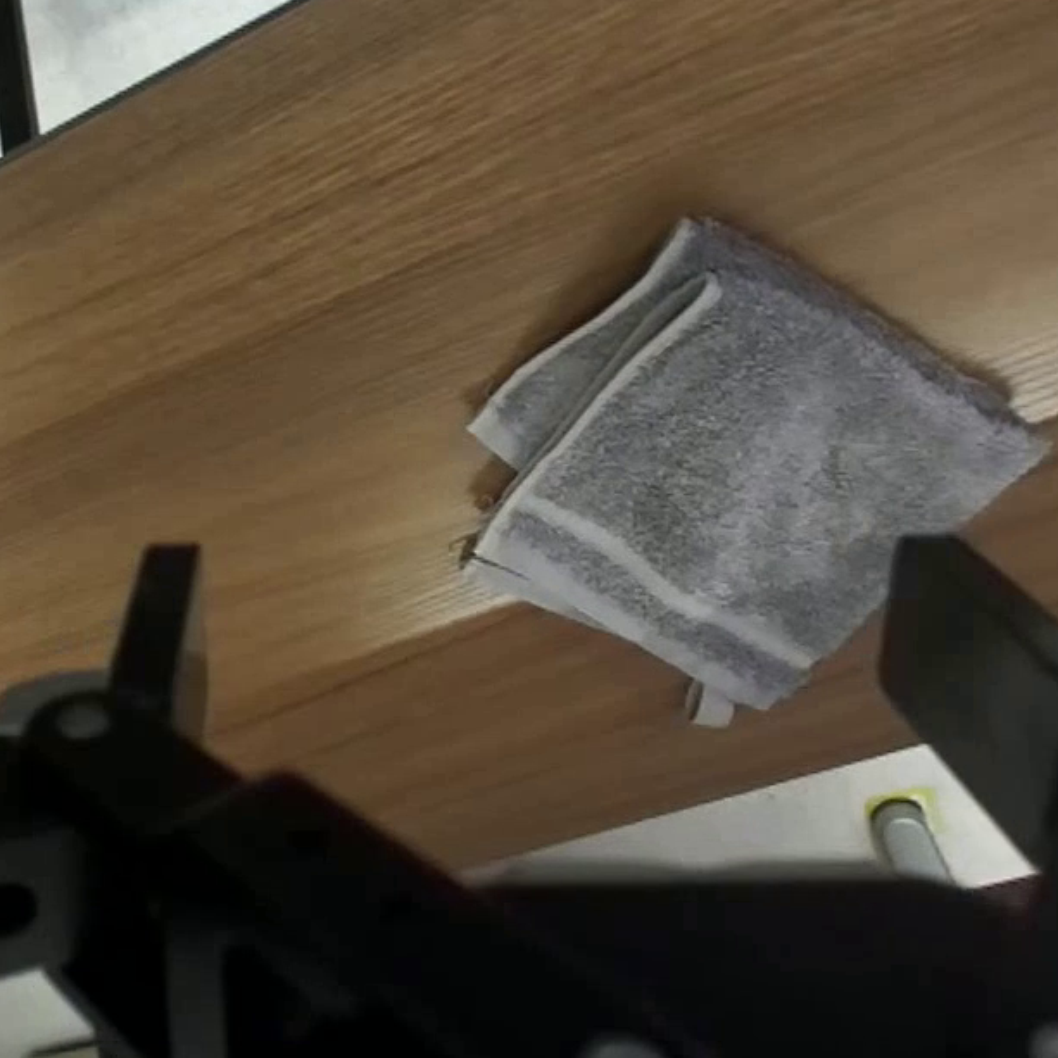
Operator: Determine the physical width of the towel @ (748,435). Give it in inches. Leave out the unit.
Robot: 7.3
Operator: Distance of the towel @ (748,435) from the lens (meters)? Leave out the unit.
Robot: 0.509
